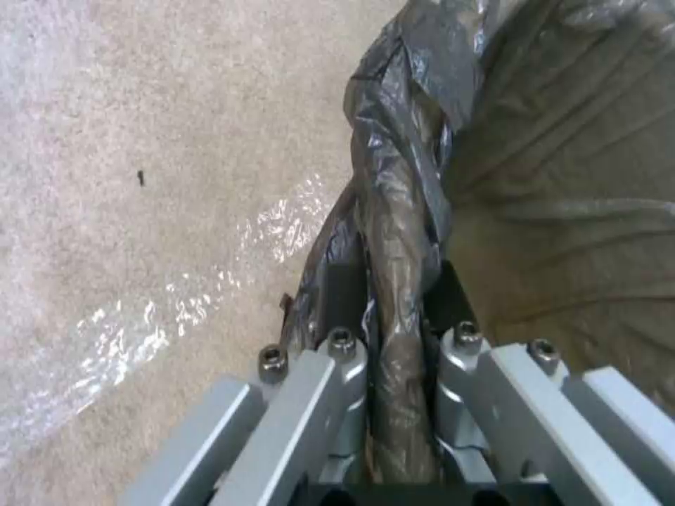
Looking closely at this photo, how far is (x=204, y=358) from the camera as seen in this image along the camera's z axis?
26.8 cm

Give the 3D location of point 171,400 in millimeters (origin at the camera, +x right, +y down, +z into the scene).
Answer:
(-124, 81, 256)

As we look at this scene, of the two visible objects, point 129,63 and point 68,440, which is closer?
point 68,440

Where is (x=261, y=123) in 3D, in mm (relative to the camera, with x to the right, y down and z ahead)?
(-72, -95, 326)

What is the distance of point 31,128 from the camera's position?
26.1cm

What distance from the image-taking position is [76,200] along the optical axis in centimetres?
25.6

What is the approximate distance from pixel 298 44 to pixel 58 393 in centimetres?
31.1

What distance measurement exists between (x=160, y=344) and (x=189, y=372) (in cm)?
2.7

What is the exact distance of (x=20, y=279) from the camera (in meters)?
0.24

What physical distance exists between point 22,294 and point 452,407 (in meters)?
0.29

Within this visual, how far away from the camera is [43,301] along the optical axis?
23.8cm

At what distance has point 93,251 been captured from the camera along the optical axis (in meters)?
0.25

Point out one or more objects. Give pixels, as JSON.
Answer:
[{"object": "folded dark liner", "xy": [393, 232]}]

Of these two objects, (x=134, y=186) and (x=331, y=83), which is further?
(x=331, y=83)

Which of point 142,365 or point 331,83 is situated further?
point 331,83

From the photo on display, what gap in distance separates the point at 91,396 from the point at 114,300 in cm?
5.2

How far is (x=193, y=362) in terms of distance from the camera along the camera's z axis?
0.27 m

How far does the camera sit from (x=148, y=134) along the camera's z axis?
0.28m
